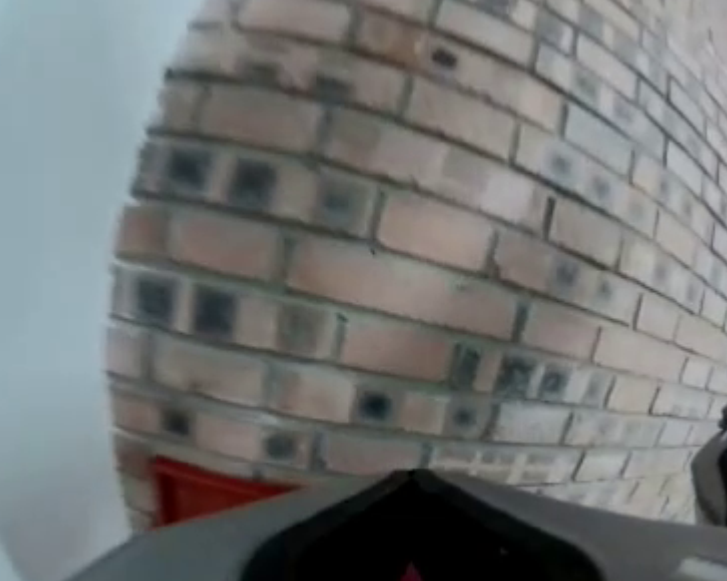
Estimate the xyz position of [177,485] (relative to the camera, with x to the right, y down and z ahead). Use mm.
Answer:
(-227, 219, 291)

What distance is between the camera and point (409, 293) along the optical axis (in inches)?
11.27

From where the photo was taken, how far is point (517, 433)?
1.006ft

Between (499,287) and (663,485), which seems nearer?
(499,287)

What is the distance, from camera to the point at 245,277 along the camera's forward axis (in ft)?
0.909

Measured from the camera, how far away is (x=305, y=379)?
287 mm

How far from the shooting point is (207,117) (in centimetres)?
26.3

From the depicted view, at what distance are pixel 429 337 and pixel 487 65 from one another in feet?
0.985

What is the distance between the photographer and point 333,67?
0.872 feet

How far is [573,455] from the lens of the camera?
0.316m

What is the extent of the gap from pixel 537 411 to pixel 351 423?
0.225 m

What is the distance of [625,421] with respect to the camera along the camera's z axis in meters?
0.320

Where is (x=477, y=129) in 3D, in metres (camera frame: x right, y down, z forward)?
(0.110, -0.167, 0.278)

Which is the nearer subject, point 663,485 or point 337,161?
point 337,161

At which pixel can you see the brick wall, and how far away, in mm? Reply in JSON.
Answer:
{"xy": [453, 161], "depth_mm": 279}

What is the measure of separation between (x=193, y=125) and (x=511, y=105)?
0.319 meters

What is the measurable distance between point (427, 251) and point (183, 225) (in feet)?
0.760
